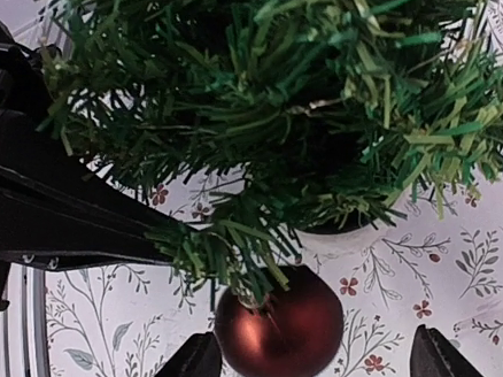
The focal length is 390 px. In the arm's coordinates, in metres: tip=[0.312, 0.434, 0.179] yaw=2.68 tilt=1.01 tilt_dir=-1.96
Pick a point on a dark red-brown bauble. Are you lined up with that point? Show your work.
Dark red-brown bauble: at (279, 343)
Where the gripper would land if lowered vertically: (325, 356)
Offset right in the image ≈ -0.015 m
Offset up in the image ≈ 0.005 m
Image right, in the arm's axes = (cos(yaw), sin(yaw)) = (cos(2.68), sin(2.68)) = (-0.895, 0.445)
Image up, in the arm's axes = (-sin(yaw), cos(yaw)) = (-0.445, -0.895)
Move = offset right · image right + offset up · image up = -0.015 · (-0.895, 0.445) + 0.005 · (-0.445, -0.895) = (0.011, -0.011) m
Goal = tip + move = (0.312, 0.434) + (0.011, -0.011) = (0.323, 0.423) m
Distance to move = √(0.011² + (-0.011)²) = 0.016 m
Lined up (within 0.02 m)? 0.016 < 0.02, so yes
